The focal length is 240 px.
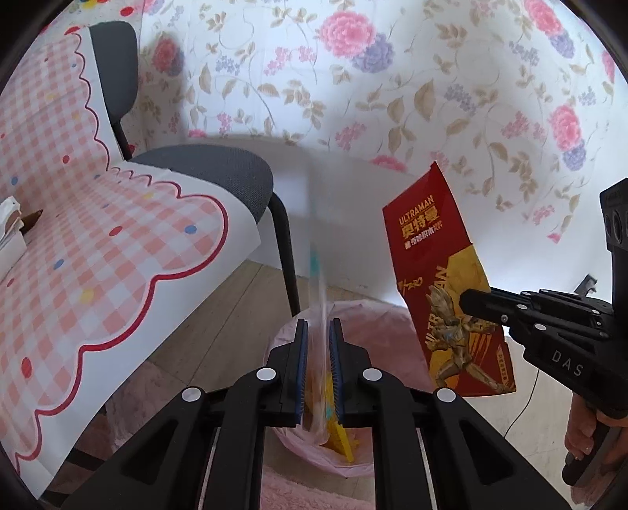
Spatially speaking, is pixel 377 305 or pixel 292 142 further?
pixel 292 142

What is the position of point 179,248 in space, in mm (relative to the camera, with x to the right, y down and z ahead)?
(-101, -14, 159)

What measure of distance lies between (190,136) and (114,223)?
50.6cm

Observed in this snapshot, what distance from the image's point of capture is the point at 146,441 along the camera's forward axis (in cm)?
4.0

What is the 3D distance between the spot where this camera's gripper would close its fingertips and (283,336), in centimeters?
20.0

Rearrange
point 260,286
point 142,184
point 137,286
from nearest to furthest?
point 137,286, point 142,184, point 260,286

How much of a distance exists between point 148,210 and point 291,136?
15.28 inches

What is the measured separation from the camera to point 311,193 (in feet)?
1.85

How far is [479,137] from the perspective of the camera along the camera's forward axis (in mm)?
345

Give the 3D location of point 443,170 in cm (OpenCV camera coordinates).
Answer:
(26.2, -20.0, 42.1)

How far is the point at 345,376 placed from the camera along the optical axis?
0.08 m

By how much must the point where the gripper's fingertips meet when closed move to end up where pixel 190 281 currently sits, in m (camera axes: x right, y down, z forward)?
(-0.089, -0.025, 0.024)

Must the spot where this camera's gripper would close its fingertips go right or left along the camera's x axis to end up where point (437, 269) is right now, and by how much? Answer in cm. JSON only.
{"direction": "right", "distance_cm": 9.2}

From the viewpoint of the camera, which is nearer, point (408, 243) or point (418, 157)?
point (408, 243)

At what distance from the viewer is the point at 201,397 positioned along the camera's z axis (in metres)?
0.06

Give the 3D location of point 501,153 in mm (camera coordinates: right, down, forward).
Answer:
(378, -233, 345)

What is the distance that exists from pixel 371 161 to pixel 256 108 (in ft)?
0.93

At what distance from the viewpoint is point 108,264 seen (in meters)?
0.13

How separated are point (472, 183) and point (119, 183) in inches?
24.72

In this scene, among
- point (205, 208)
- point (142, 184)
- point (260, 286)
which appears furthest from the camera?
point (260, 286)

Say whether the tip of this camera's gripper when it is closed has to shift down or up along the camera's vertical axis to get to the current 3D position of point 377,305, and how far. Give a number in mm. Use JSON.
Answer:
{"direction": "down", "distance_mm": 26}

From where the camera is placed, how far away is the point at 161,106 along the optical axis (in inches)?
18.68

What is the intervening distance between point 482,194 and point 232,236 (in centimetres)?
50.4

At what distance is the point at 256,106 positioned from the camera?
44.1 cm

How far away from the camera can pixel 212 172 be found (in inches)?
9.12

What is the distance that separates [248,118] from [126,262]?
472 millimetres

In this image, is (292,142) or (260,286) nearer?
(292,142)
